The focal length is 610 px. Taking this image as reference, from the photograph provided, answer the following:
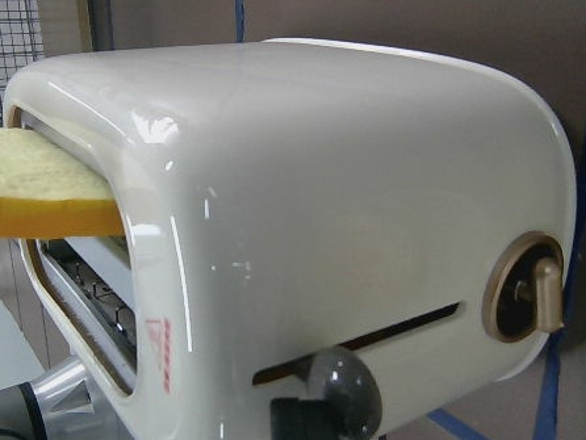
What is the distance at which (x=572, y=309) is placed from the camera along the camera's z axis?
24.8cm

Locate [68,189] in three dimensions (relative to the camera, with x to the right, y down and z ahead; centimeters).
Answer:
(-7.3, -1.0, 19.4)

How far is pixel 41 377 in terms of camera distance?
0.802 m

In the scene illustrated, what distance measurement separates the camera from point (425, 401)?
0.206 metres

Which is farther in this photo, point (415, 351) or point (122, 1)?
point (122, 1)

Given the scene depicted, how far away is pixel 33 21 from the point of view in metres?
0.721

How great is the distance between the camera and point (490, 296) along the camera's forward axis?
202 millimetres

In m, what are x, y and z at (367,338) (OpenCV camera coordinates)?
(0.022, 0.035, 0.182)

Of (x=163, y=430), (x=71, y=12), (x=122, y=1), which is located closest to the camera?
(x=163, y=430)

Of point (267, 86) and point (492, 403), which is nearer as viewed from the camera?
point (267, 86)

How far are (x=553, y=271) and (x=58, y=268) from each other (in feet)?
0.711

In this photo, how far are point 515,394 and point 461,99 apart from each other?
0.144 metres

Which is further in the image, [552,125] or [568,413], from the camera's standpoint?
[568,413]

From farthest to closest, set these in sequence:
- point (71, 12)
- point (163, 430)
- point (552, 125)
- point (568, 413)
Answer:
point (71, 12) → point (568, 413) → point (552, 125) → point (163, 430)

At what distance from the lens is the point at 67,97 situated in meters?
0.208

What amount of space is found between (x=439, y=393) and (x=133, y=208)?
12.0 centimetres

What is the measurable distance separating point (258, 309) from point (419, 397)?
7.7 cm

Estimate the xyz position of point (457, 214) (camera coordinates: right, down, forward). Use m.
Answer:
(0.051, -0.002, 0.190)

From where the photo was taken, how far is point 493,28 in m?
0.252

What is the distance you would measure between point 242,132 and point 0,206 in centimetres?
7.9

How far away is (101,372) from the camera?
232 mm

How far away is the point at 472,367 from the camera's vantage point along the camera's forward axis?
0.214 metres

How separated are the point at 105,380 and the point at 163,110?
11.4 centimetres
